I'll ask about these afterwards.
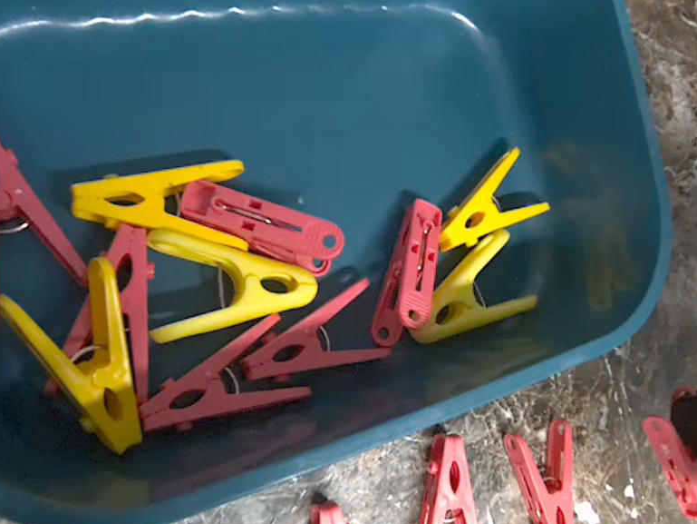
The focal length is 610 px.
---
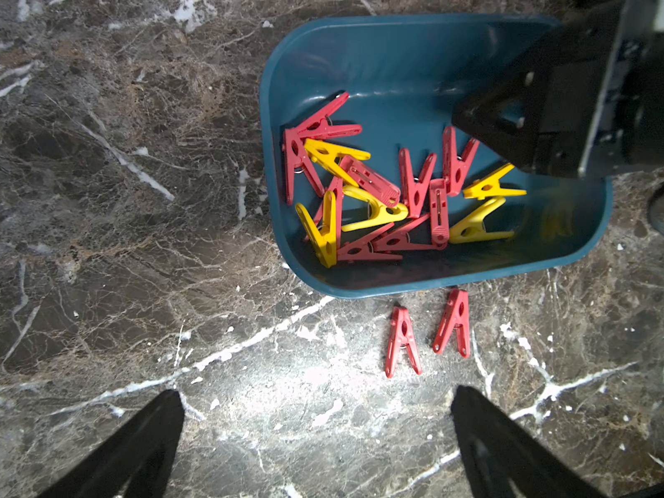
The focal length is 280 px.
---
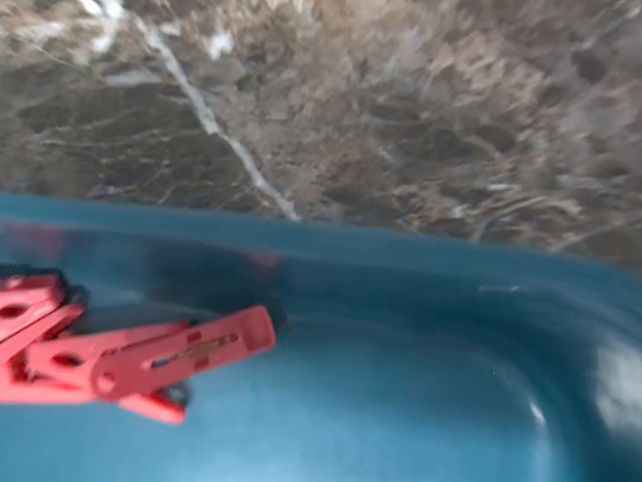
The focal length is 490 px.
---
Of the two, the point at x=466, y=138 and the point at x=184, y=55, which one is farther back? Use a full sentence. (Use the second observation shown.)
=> Of the point at x=466, y=138 and the point at x=184, y=55, the more remote from the camera is the point at x=466, y=138.
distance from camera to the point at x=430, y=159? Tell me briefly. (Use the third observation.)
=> The point at x=430, y=159 is at a depth of 6.6 inches.
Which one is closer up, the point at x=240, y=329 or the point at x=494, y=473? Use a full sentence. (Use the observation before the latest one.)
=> Comparing how far the point at x=240, y=329 and the point at x=494, y=473 are from the camera, the nearer is the point at x=494, y=473.
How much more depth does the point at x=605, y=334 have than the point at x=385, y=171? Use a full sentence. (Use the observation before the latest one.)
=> The offset in depth of the point at x=605, y=334 relative to the point at x=385, y=171 is 2.0 inches.
